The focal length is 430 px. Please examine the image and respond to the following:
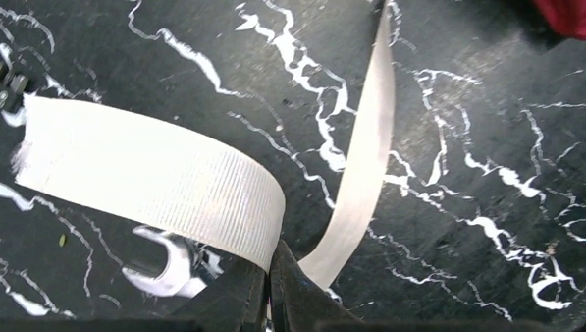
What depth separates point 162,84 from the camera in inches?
10.20

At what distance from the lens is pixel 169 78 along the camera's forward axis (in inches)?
10.18

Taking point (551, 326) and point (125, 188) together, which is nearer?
point (125, 188)

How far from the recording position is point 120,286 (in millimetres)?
272

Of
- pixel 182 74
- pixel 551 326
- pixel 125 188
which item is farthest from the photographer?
pixel 551 326

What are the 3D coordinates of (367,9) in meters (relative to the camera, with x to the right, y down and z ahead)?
(0.044, -0.092, 0.258)

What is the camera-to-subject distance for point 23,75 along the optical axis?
0.256m

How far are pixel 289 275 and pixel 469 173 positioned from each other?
0.202 meters

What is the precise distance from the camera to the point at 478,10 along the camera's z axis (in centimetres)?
25.9

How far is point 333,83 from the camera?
262 mm

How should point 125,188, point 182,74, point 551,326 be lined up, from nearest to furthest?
point 125,188
point 182,74
point 551,326

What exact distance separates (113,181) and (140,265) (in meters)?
0.196

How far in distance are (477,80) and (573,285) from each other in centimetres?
15.0

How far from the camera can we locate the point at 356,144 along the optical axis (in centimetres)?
26.6

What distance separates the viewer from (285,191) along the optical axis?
267 millimetres

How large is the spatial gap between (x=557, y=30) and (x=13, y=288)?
37.1cm

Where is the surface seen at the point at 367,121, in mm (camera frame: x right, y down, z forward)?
(45, -27, 264)

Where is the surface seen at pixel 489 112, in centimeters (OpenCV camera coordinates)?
(11.9, -3.2, 26.6)

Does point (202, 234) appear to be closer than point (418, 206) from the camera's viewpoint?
Yes

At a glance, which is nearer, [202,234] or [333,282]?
[202,234]

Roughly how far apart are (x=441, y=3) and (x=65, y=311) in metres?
0.305

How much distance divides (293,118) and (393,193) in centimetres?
7.8

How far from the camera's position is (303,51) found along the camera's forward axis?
25.9cm
